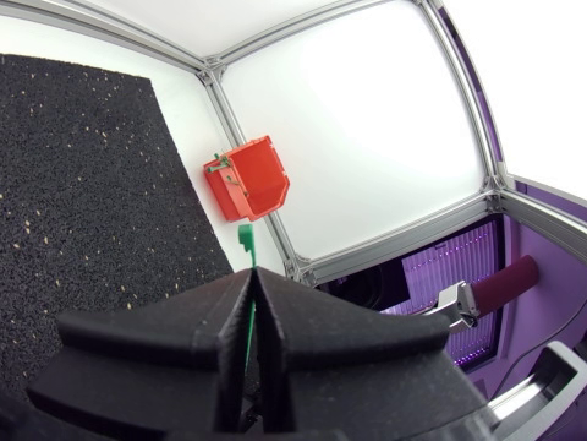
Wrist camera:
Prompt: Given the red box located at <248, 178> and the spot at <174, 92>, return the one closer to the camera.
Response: Closer: the spot at <174, 92>

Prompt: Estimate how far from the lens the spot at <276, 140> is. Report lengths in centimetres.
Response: That's 80.3 centimetres.

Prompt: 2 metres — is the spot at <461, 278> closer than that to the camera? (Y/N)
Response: N

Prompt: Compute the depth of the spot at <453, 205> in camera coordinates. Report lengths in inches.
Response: Maybe 31.7 inches.

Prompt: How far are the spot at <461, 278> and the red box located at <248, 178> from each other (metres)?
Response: It comes to 2.941 metres.

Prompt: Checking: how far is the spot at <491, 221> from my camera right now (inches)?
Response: I'd estimate 91.9 inches.

